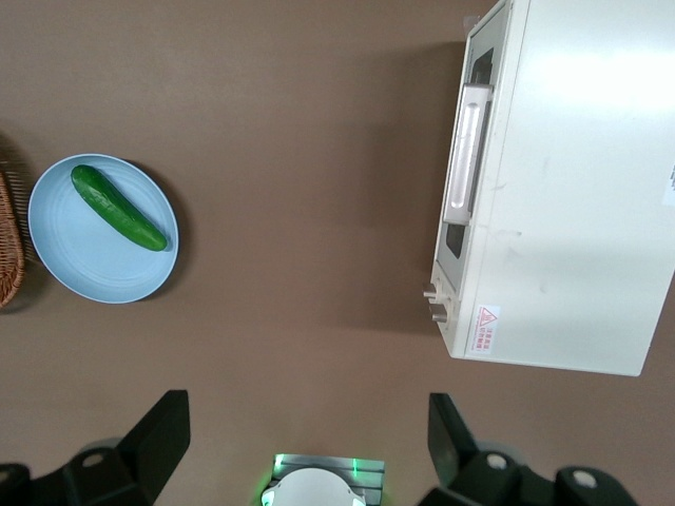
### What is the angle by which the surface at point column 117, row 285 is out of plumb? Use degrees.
Around 64°.

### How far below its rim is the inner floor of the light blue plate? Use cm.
Around 2.0 cm.

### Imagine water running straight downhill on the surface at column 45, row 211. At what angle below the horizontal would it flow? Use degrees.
Around 29°.

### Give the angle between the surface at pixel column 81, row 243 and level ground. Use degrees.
Around 3°.

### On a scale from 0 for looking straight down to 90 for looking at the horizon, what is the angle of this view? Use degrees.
Around 16°.

